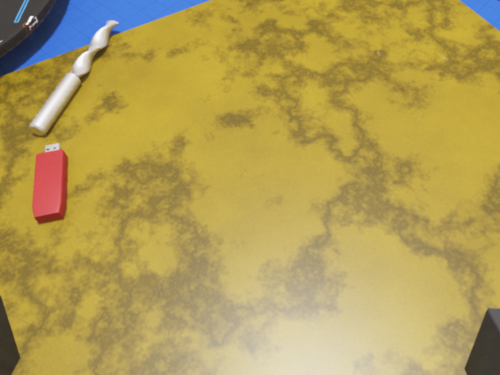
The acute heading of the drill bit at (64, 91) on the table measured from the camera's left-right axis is 73°.
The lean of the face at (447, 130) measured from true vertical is 90°.
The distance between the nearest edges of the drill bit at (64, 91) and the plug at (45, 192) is 10 millimetres.
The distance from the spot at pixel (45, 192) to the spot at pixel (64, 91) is 69 millimetres.
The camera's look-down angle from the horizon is 57°.
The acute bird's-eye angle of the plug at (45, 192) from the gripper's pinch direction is 77°.
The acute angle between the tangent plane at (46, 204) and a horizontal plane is 4°.
